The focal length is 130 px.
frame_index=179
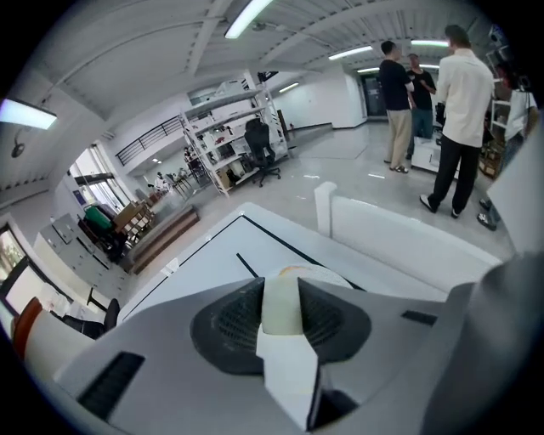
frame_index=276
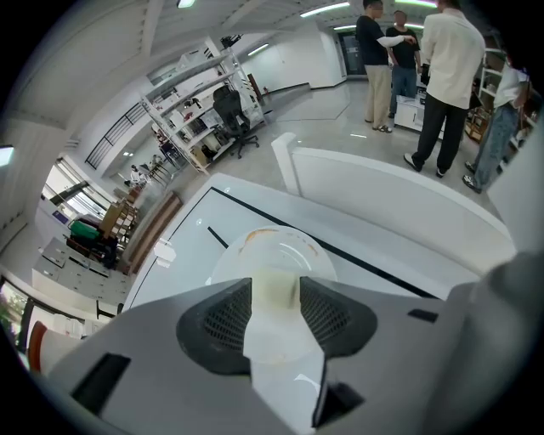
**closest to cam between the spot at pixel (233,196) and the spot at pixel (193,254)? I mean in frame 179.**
spot at pixel (193,254)

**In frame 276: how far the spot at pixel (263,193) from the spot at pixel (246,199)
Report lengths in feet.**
0.1

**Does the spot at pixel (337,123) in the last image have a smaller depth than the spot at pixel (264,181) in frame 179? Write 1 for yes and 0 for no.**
1

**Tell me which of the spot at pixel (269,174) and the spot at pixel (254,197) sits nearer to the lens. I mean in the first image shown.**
spot at pixel (254,197)

